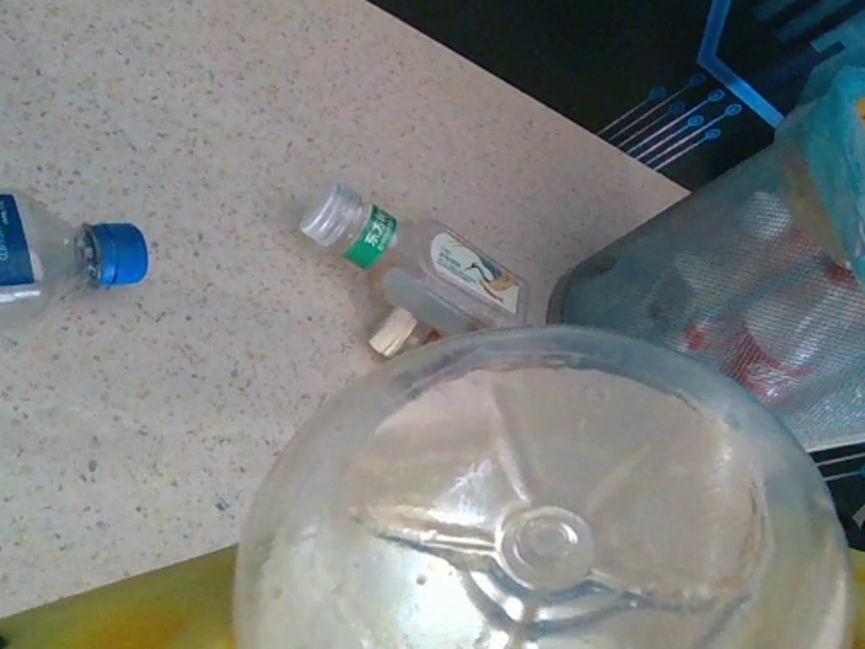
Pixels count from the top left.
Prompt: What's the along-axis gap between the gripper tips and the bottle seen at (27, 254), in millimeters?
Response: 194

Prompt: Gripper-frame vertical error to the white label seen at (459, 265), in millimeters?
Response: down 107

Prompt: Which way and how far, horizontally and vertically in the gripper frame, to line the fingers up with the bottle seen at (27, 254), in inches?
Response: left 8.5, then down 1.3

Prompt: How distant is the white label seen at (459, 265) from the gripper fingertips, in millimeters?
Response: 381

